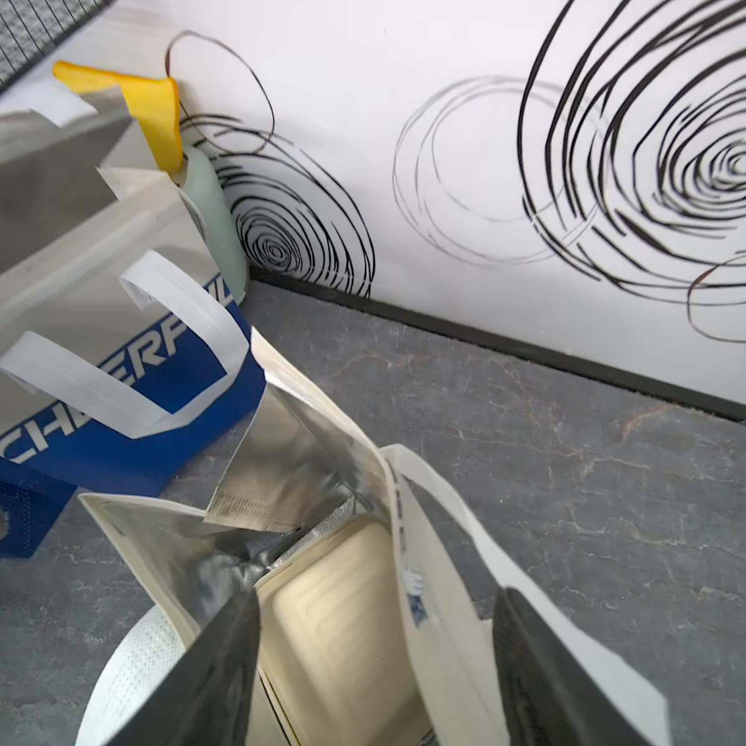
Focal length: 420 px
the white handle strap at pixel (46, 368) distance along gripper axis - 6.3 inches
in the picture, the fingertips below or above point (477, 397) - below
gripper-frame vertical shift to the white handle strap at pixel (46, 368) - down by 0.9 inches
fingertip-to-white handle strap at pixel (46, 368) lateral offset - left by 7.9 inches
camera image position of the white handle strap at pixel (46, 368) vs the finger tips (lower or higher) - higher
